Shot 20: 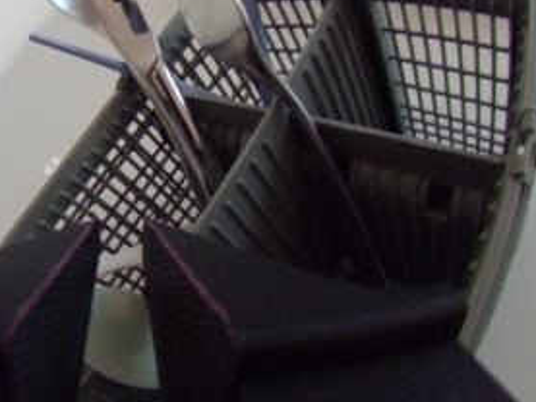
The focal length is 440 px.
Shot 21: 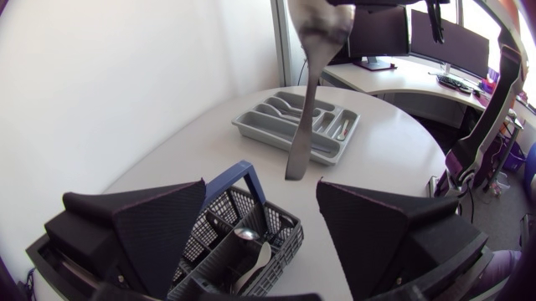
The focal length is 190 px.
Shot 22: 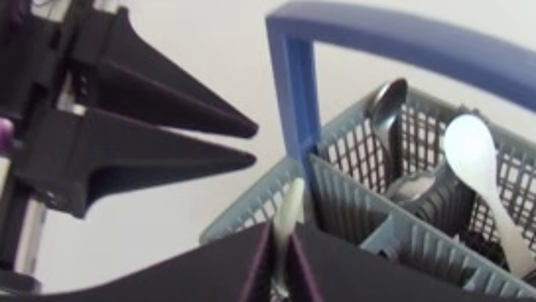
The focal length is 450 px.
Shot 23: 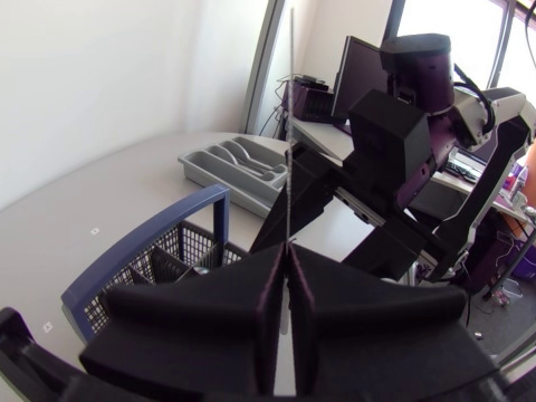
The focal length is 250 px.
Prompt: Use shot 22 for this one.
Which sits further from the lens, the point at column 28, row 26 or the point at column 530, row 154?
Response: the point at column 530, row 154

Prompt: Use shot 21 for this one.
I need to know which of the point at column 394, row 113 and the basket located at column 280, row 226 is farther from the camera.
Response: the point at column 394, row 113

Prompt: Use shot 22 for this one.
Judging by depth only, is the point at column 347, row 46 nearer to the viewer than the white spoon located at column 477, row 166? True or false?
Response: true

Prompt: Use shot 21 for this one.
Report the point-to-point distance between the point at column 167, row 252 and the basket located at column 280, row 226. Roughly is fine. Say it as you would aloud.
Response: two hundred twenty-two millimetres

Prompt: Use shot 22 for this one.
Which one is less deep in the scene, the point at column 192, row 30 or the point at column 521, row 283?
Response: the point at column 521, row 283

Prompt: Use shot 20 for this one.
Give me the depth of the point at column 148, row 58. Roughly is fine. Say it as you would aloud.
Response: one hundred fifty-one millimetres

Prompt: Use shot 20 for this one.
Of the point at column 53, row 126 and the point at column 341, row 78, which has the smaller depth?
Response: the point at column 341, row 78

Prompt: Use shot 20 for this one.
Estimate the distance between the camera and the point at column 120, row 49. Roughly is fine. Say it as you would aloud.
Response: one hundred forty-nine millimetres

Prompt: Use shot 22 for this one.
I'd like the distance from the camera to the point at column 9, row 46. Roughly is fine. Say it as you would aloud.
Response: one hundred thirty-six millimetres

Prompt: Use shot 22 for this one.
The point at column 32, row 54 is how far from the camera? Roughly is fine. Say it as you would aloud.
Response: one hundred fifty-three millimetres

